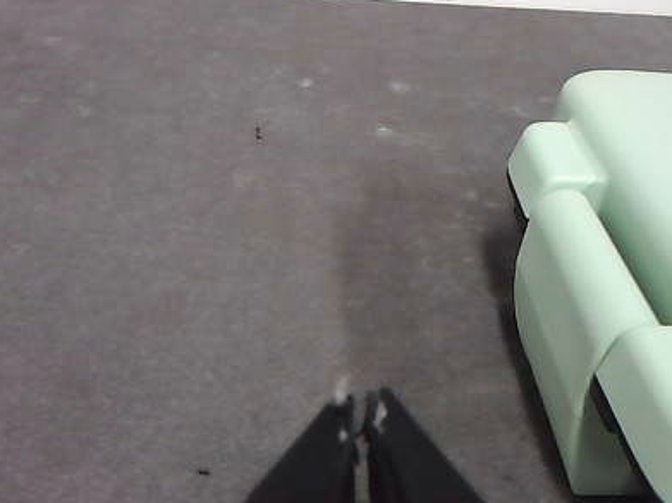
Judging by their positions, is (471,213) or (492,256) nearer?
(492,256)

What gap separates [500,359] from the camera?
31.0 centimetres

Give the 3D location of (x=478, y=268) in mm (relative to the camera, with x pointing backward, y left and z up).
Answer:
(-360, -66, -8)

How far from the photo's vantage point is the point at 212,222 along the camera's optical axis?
0.377m

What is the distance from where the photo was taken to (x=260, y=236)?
370 millimetres

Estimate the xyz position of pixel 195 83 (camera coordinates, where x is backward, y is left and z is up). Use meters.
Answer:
(-0.510, 0.092, 0.110)

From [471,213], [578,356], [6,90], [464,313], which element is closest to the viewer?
[578,356]

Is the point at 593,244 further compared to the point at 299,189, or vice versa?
the point at 299,189

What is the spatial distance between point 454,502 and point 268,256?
276 millimetres

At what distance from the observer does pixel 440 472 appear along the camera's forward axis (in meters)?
0.093

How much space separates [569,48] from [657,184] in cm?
39.9

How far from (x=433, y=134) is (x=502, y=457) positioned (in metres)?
0.248

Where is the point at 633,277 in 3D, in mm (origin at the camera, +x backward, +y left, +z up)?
(-240, -92, -8)

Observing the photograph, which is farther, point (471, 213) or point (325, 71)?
point (325, 71)

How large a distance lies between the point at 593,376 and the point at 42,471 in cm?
17.4

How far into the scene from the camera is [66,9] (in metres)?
0.607

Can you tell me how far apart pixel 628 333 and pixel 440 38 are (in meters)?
0.451

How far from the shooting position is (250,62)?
0.545 meters

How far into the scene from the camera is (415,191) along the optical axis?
41.3cm

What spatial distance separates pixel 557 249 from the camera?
0.251 m

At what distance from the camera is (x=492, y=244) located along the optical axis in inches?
14.86

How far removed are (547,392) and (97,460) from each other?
15.2 centimetres

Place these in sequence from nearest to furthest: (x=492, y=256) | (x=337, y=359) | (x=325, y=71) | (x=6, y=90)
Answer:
(x=337, y=359)
(x=492, y=256)
(x=6, y=90)
(x=325, y=71)
